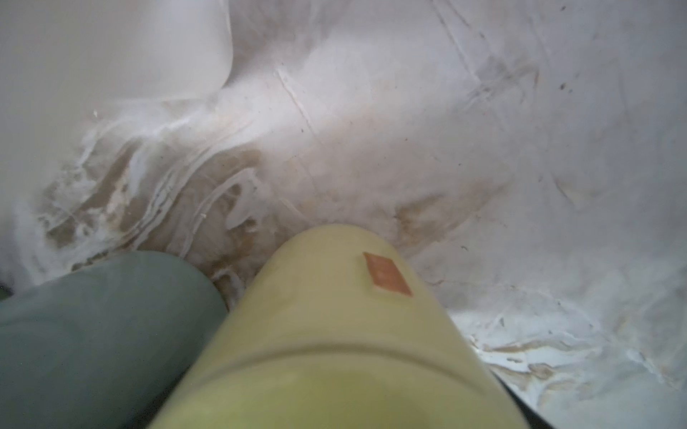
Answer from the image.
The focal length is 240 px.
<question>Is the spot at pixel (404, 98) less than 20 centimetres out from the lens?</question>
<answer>yep</answer>
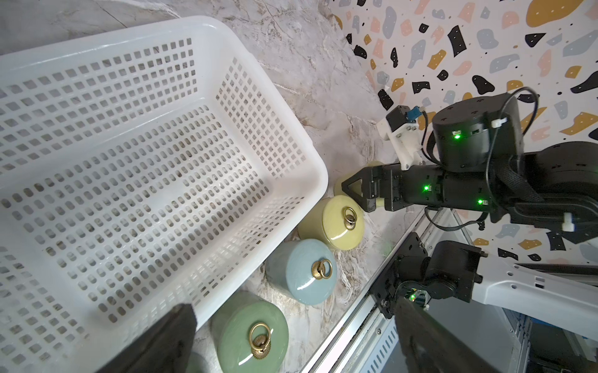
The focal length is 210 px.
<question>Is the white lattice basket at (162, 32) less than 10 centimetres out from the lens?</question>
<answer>nope</answer>
